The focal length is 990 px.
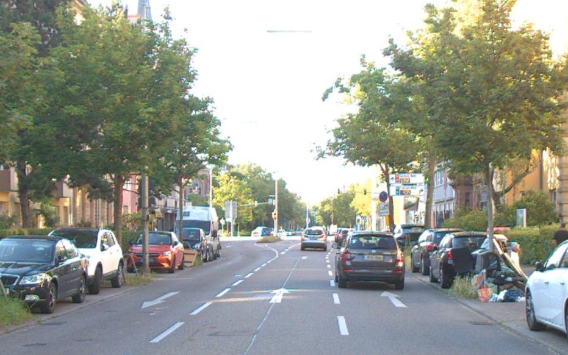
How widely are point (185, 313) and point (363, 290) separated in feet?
24.9

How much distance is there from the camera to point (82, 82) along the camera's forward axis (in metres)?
28.1

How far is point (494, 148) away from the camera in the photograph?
23.4 m

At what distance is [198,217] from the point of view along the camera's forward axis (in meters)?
49.8

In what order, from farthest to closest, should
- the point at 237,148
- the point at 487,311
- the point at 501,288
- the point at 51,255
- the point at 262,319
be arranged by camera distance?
the point at 237,148 > the point at 501,288 > the point at 51,255 > the point at 487,311 > the point at 262,319

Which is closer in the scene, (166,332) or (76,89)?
(166,332)

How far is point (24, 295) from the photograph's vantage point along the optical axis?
1857 cm

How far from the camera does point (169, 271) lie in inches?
1422

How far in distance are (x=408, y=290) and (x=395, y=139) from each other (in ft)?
87.2

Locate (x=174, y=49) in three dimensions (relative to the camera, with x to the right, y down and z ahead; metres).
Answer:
(-3.23, -3.60, 29.33)

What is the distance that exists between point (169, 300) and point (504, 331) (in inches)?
362

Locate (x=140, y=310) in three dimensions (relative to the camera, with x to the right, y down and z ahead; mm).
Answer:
(-2959, 2600, 20195)

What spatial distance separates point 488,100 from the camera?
75.1 ft

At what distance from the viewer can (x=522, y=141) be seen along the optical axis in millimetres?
23940

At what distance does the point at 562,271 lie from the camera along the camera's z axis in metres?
13.7

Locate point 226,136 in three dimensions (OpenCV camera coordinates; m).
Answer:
(-2.57, -1.71, 44.16)

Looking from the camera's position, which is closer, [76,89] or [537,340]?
[537,340]

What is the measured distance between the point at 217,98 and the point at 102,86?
411cm

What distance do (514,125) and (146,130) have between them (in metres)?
9.92

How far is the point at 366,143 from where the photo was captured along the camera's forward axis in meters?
50.6

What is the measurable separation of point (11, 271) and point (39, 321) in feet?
5.74

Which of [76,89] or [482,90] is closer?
[482,90]

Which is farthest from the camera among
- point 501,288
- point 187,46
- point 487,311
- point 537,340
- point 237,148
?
point 237,148
